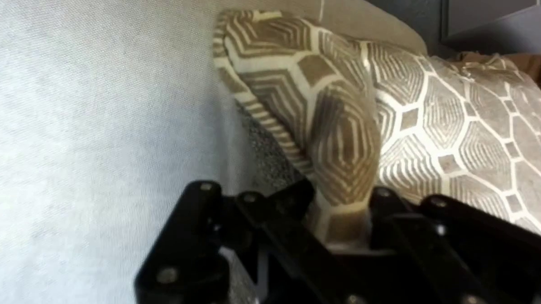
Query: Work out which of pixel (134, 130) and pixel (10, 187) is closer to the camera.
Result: Pixel (10, 187).
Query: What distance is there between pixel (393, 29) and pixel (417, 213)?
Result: 358 mm.
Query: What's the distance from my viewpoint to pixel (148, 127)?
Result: 247 mm.
